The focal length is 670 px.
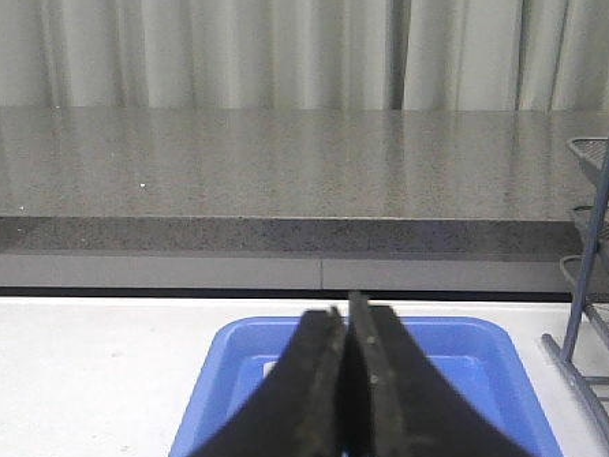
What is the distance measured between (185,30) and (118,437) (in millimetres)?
852

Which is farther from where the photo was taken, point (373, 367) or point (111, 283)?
point (111, 283)

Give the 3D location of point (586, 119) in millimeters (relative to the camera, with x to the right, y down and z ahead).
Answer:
(484, -187, 1119)

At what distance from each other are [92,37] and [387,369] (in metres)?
1.253

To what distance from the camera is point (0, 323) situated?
2.341 ft

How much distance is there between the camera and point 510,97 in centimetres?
117.5

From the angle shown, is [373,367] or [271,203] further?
[271,203]

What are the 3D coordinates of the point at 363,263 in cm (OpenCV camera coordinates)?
(6.5, 3.9, 73.4)

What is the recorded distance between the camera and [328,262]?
0.736 m

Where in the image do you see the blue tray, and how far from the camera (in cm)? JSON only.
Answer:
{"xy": [496, 370], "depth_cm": 57.4}

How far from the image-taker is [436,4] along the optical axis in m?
1.134

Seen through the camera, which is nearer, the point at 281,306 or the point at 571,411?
the point at 571,411

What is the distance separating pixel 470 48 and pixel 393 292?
58.4 cm

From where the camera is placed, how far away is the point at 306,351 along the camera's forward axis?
102mm

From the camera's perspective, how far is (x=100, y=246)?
74.7 cm

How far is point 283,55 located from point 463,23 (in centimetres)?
32.3

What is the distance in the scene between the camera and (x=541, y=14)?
3.641ft

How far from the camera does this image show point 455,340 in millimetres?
620
